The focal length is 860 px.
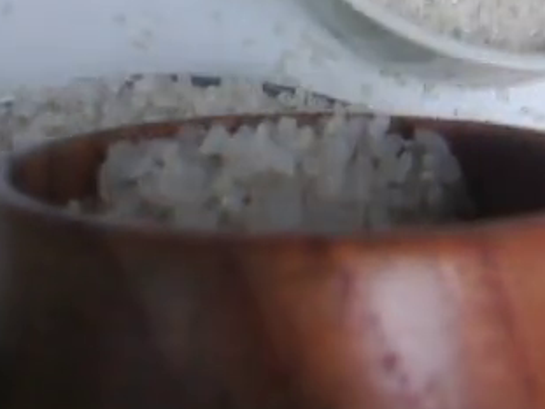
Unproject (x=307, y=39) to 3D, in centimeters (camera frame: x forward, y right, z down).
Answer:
(23.6, 1.0, -4.6)

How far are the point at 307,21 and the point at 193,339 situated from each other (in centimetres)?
18.1

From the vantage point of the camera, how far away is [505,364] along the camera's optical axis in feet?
0.236

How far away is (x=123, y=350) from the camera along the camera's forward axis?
71 millimetres

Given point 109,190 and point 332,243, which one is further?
point 109,190

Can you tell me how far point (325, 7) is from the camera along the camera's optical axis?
0.684 ft

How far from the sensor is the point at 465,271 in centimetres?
7.0

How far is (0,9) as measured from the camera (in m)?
0.231

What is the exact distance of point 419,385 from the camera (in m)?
0.069

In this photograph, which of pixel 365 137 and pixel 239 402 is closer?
pixel 239 402

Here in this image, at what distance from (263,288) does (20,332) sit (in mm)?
24

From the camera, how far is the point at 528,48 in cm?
19.5

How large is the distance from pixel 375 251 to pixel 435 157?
0.065 meters

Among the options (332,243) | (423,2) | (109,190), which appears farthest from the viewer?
(423,2)

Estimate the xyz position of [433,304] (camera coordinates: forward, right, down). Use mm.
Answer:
(69, 13, 8)

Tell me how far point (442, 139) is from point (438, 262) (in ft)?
0.209

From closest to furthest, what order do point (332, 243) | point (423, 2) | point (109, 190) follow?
point (332, 243)
point (109, 190)
point (423, 2)

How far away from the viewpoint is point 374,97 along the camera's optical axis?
0.761 ft

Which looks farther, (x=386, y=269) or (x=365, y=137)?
(x=365, y=137)

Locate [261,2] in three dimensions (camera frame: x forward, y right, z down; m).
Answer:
(0.239, -0.003, -0.057)

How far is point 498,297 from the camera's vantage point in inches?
2.81

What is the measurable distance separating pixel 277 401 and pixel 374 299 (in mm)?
10
